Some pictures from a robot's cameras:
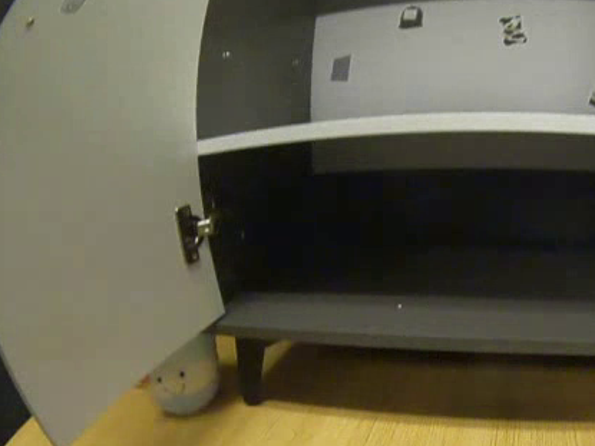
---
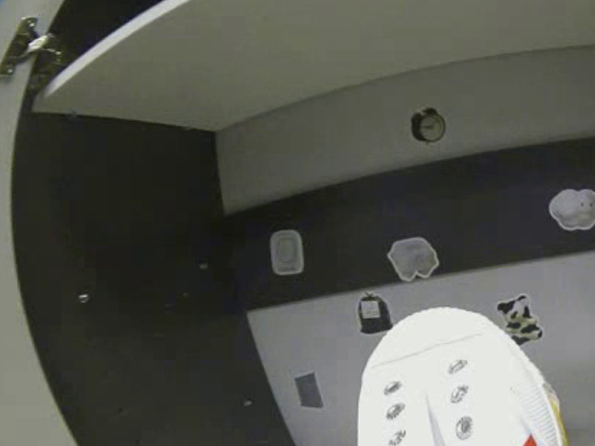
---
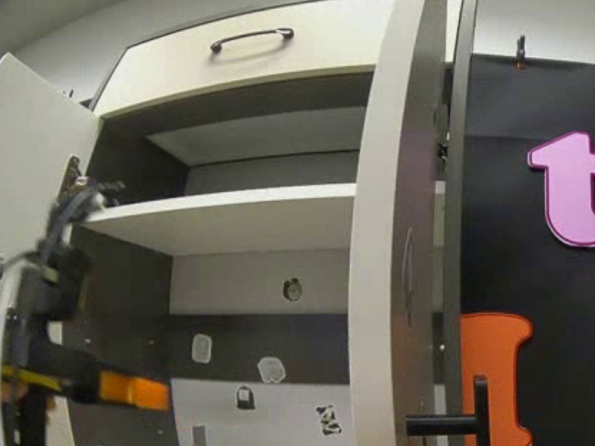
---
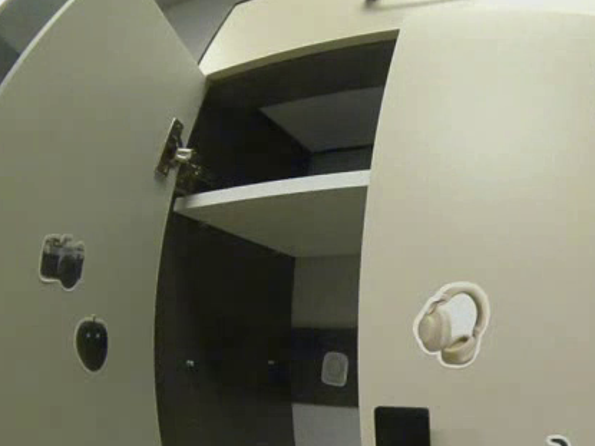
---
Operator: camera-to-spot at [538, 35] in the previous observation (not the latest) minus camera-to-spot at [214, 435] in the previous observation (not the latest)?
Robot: Approximately 56.7 centimeters.
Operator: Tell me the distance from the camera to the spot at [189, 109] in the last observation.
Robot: Its depth is about 50.3 centimeters.
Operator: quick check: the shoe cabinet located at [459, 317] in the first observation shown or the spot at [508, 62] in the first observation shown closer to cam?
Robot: The shoe cabinet located at [459, 317] in the first observation shown is closer.
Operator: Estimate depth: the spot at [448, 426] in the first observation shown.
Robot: The depth is 38.0 centimeters.
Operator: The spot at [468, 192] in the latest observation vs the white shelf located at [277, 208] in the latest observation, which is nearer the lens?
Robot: Going with the spot at [468, 192] in the latest observation.
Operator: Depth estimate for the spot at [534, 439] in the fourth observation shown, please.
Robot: The spot at [534, 439] in the fourth observation shown sits about 20.7 centimeters away.
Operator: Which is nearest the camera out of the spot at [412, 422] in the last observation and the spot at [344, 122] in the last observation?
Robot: Pretty sure it's the spot at [412, 422] in the last observation.
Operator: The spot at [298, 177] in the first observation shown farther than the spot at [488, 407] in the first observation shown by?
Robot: 28.4 centimeters farther.
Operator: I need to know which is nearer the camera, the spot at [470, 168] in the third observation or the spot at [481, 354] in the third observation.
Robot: That's the spot at [481, 354] in the third observation.
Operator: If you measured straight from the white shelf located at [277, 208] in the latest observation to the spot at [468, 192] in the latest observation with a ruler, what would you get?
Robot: 22.1 centimeters or so.
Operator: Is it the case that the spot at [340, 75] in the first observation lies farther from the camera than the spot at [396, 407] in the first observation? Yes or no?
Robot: yes
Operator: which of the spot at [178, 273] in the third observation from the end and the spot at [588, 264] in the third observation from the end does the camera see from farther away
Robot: I think the spot at [178, 273] in the third observation from the end.
